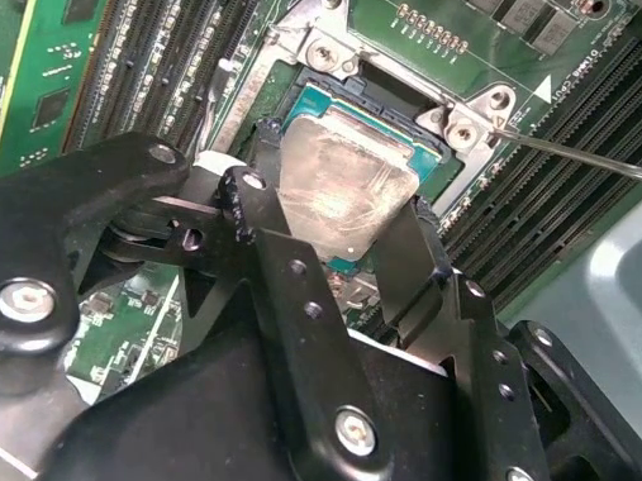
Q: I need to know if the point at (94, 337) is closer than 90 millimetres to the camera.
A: No
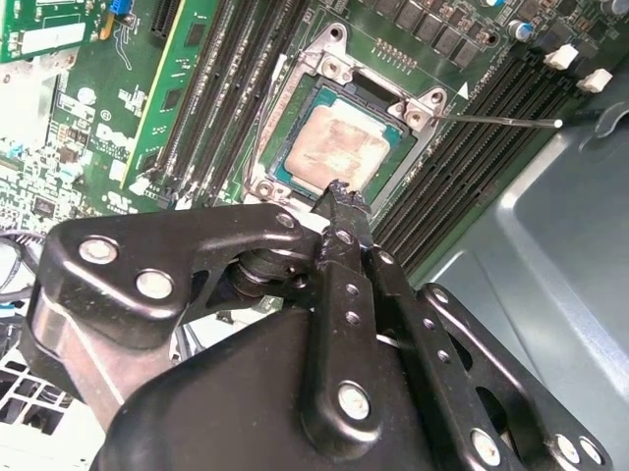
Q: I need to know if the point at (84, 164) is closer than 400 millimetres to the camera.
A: Yes
